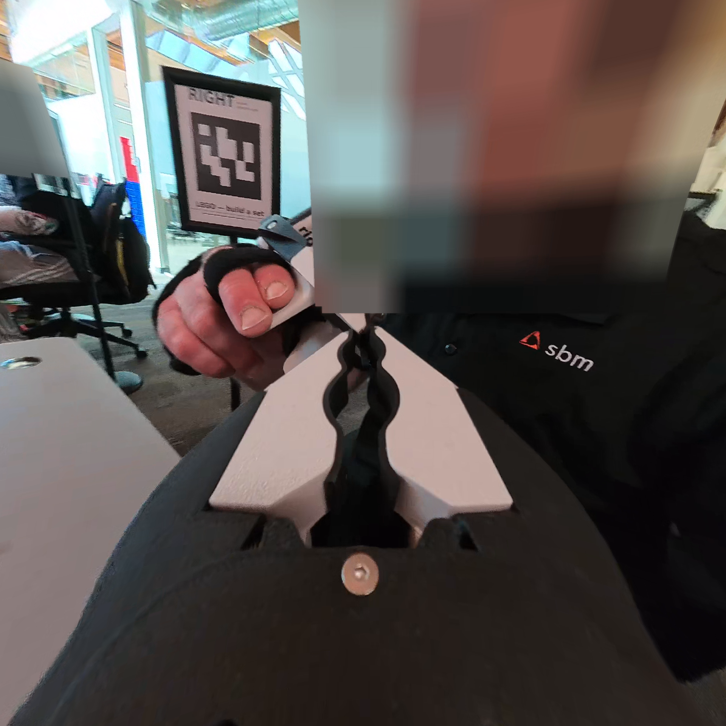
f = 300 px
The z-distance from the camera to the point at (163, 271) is 3.8 m.
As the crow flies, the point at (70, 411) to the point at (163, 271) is 4.3 m.
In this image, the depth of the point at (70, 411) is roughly 0.3 m.
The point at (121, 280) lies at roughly 1.7 m from the camera.
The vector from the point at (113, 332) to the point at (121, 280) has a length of 0.7 m.
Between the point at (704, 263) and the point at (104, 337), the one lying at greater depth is the point at (104, 337).
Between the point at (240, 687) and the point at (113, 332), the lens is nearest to the point at (240, 687).
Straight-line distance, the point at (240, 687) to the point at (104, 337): 1.9 m.
